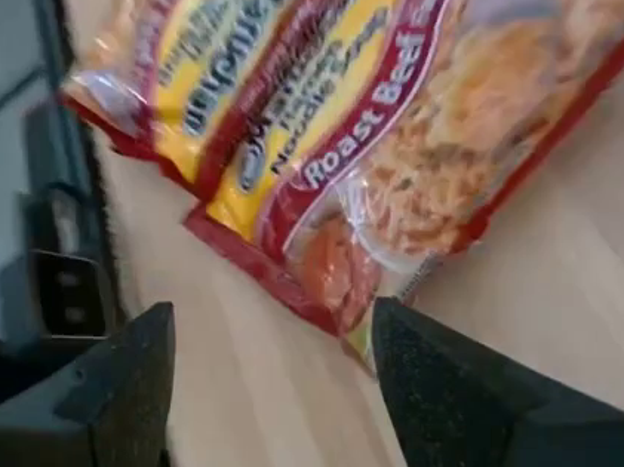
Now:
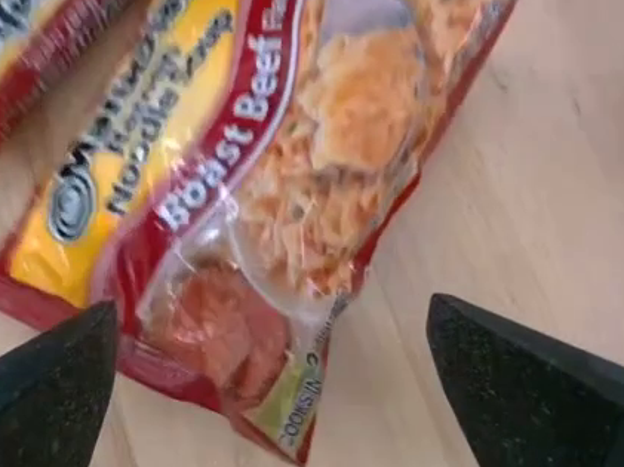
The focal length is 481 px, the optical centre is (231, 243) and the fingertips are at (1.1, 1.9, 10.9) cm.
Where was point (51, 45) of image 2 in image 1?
[253, 91]
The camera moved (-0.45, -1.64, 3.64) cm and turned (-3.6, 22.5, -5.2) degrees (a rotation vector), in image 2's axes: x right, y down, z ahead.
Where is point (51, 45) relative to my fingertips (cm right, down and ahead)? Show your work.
Match in image 1: (253, 91)
Lens distortion: small, but the parallax is too slight for a reliable depth
Estimated depth ≈ 14.8 cm
Right of the camera = (x - centre x) * depth / focal length = (51 - 231) * 14.8 / 481 = -5.5 cm
Down from the camera = (y - centre y) * depth / focal length = (45 - 243) * 14.8 / 481 = -6.1 cm
Offset = (right, down, depth) - fingertips = (-5.5, -6.1, 14.8) - (1.1, 1.9, 10.9) = (-6.6, -8.0, 3.9) cm
Is that point where the fingertips would close? no
